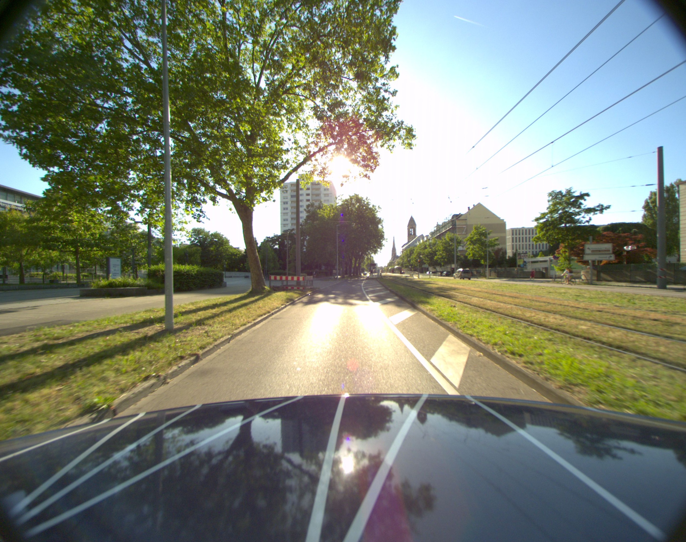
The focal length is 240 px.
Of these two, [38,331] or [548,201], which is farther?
[548,201]

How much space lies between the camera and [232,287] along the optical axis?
20940mm

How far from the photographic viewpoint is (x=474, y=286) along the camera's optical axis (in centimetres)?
2090

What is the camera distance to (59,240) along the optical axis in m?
17.4

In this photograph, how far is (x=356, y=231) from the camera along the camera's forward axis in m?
41.4

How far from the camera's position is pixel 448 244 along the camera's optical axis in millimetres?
65199

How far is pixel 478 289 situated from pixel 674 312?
31.1ft

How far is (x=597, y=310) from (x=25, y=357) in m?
14.4

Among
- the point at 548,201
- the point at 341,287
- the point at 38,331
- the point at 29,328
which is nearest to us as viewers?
the point at 38,331

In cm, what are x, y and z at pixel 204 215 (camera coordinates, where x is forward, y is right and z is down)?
(958, -557, -231)

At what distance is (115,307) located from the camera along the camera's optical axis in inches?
375

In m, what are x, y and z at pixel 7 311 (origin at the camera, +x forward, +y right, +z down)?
(8.65, -12.09, 1.35)

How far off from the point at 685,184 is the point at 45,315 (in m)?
106

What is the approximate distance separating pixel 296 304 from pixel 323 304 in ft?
4.58

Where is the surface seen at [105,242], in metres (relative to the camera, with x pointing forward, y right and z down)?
(20.18, -20.00, -2.60)

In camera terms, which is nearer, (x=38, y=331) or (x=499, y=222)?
(x=38, y=331)

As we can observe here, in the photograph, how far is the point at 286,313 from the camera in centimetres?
962

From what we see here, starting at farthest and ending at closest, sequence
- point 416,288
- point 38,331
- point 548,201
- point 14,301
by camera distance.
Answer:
point 548,201
point 416,288
point 14,301
point 38,331

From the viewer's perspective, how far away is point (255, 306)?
9861mm

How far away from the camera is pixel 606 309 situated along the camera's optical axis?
8.21 m

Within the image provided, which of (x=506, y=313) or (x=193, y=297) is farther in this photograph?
(x=193, y=297)

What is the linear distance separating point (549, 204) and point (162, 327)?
114ft

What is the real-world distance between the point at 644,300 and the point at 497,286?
9.62 m
